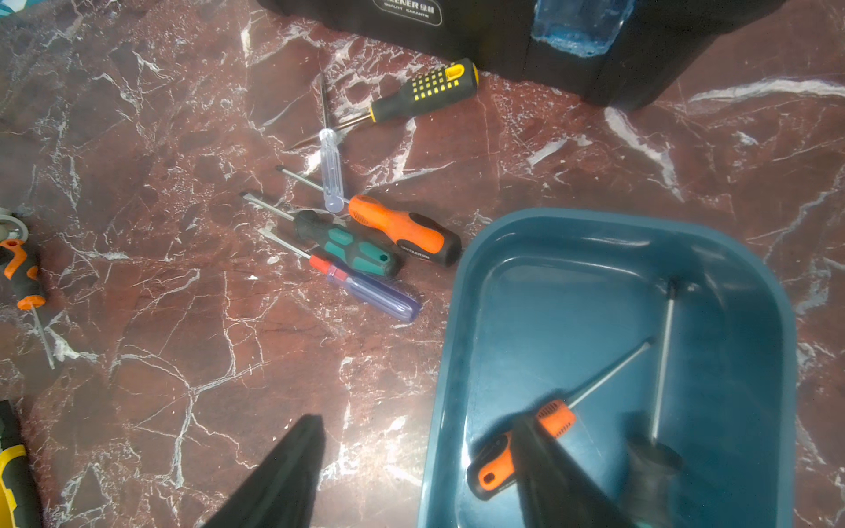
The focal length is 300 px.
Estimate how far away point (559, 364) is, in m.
0.218
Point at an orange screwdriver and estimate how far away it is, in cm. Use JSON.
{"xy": [412, 229], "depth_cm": 22.7}
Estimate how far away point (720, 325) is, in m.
0.172
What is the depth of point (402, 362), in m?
0.246
